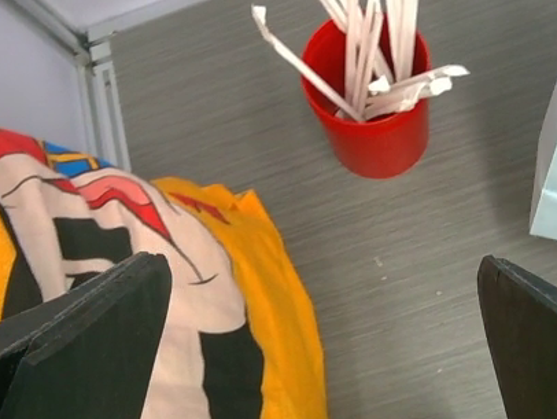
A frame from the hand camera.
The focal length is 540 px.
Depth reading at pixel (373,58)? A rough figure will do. In camera coordinates, pixel (373,58) has a depth of 18 inches.
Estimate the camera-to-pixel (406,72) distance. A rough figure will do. The estimated depth of pixel (406,72) from the camera is 18 inches.
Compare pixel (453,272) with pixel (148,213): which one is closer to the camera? Depth-wise, of pixel (453,272) and pixel (148,213), the nearer is pixel (148,213).
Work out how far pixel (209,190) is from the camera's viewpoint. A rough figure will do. Pixel (209,190) has a depth from the camera of 23 inches.
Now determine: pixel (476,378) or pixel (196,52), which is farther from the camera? Of the two, pixel (476,378) and pixel (196,52), the farther is pixel (196,52).
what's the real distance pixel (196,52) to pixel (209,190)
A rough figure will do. The vector from pixel (196,52) to pixel (209,190) has a length of 7 inches.
